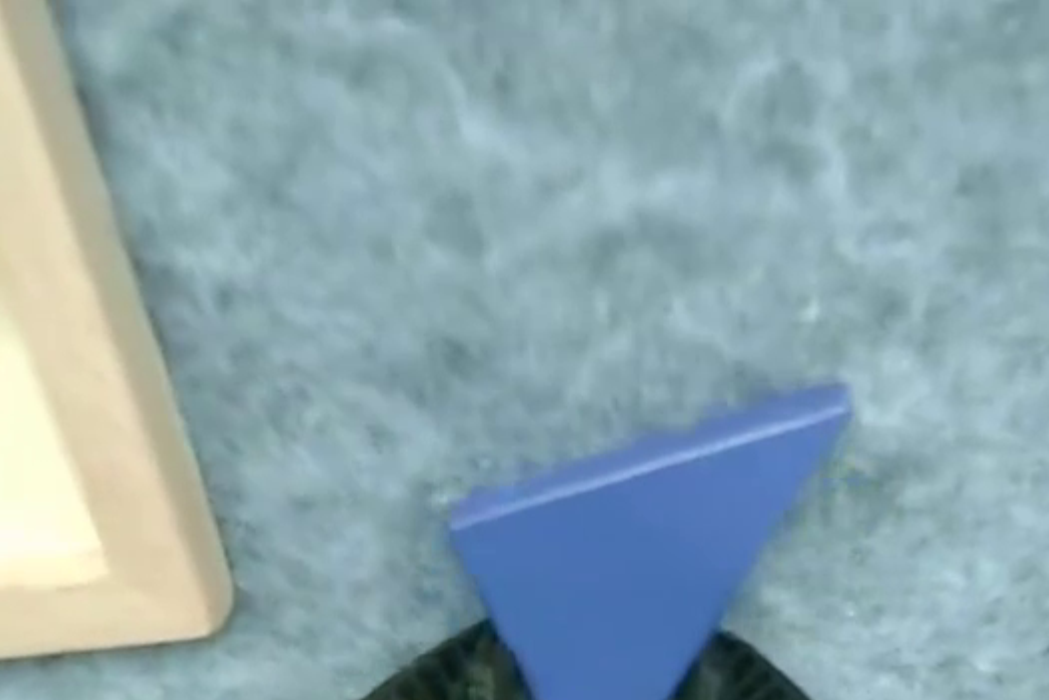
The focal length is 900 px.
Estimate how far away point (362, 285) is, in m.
0.108
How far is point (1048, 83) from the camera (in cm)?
9.8
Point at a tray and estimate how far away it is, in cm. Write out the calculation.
Pixel: (130, 459)
Edges: (80, 109), (80, 651)
Apparent span = 651 - 109 = 542 px
True span: about 6.8 cm
Distance from the camera = focal length * true span / apparent span = 900 * 6.8 / 542 = 11.3 cm
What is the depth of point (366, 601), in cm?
12.6
